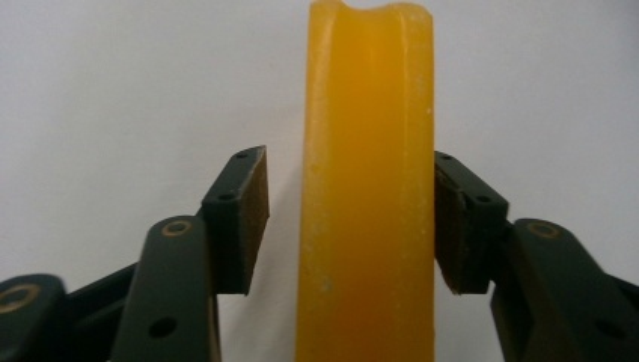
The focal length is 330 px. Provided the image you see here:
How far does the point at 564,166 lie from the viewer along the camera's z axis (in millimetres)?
145

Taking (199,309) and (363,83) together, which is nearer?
(199,309)

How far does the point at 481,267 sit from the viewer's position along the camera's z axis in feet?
0.255

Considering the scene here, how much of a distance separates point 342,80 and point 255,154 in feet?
0.133

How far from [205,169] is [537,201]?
145 mm

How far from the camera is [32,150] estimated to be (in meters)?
0.136

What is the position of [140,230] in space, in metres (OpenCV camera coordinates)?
(-0.074, 0.020, 0.135)

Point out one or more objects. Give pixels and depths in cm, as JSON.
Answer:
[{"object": "bar", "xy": [369, 151], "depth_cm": 7.2}]

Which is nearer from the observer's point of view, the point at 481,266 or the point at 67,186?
the point at 481,266

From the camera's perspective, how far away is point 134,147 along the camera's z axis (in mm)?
138

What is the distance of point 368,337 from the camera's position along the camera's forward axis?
0.067m

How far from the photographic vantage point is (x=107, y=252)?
0.133m

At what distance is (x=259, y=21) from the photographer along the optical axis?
145mm

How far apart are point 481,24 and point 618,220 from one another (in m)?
0.107

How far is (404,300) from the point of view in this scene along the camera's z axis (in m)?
0.068

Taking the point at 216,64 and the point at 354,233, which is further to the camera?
the point at 216,64

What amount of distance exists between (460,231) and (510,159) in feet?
0.289

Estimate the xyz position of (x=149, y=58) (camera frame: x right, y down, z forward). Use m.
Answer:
(-0.074, -0.054, 0.142)
